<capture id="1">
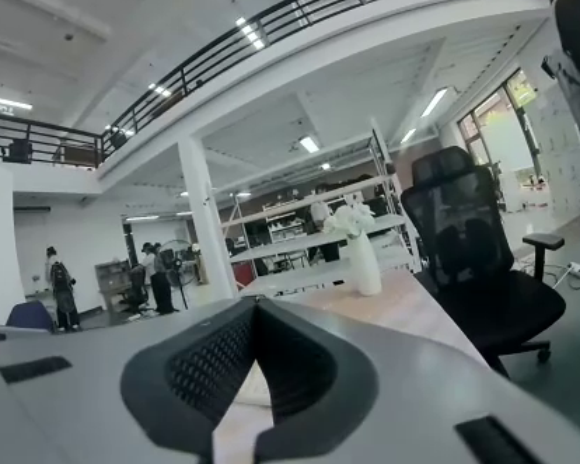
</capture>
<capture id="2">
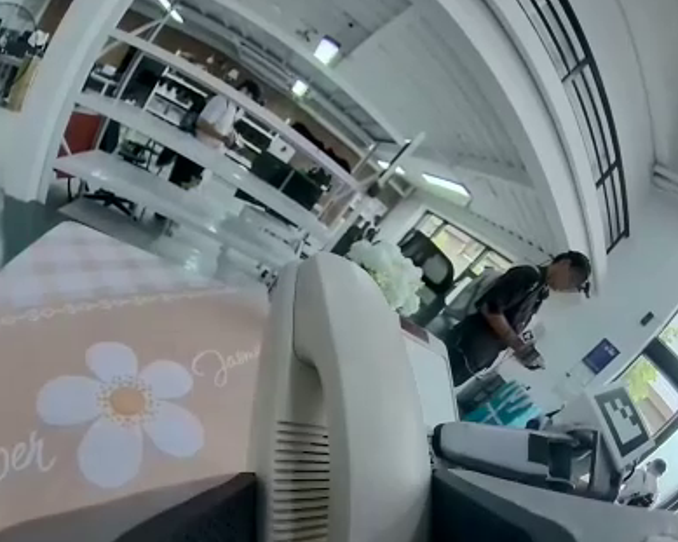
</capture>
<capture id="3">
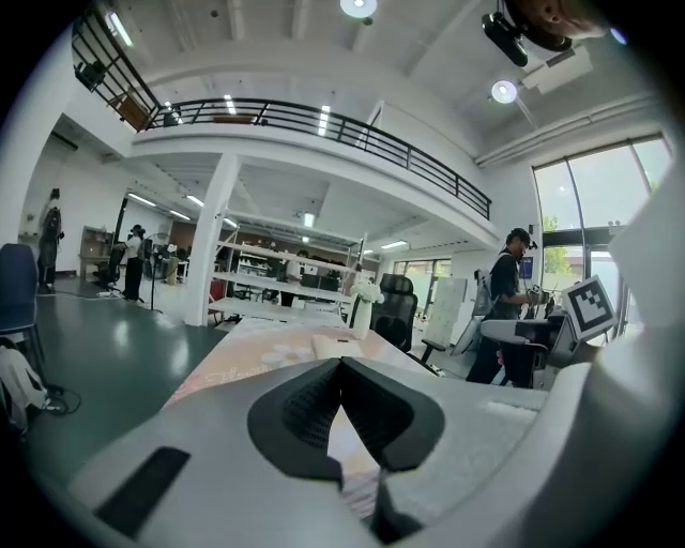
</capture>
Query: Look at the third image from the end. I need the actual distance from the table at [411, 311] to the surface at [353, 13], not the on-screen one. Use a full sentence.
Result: From the table at [411, 311] to the surface at [353, 13] it is 2.51 m.
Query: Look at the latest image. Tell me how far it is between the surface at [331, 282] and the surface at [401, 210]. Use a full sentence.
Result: From the surface at [331, 282] to the surface at [401, 210] it is 2.03 m.
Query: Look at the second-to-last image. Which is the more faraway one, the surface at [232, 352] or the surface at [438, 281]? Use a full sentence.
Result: Of the two, the surface at [232, 352] and the surface at [438, 281], the farther is the surface at [438, 281].
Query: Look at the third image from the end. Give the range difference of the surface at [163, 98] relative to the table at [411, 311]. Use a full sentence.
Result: The surface at [163, 98] is farther from the camera than the table at [411, 311] by 2.30 m.
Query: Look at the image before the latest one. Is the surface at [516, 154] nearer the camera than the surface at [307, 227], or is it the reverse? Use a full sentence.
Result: Checking the surface at [516, 154] against the surface at [307, 227], the one with less depth is the surface at [307, 227].
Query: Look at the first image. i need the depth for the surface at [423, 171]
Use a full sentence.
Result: The camera is separated from the surface at [423, 171] by 1.04 m.
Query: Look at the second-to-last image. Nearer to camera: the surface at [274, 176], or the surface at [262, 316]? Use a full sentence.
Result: From the camera's viewpoint, the closer of the surface at [274, 176] and the surface at [262, 316] is the surface at [262, 316].
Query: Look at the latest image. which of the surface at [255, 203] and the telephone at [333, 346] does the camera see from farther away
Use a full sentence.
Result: As for the surface at [255, 203] and the telephone at [333, 346], the farther away is the surface at [255, 203].
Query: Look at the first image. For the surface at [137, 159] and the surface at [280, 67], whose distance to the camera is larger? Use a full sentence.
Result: For the surface at [137, 159] versus the surface at [280, 67], the deeper object is the surface at [137, 159].
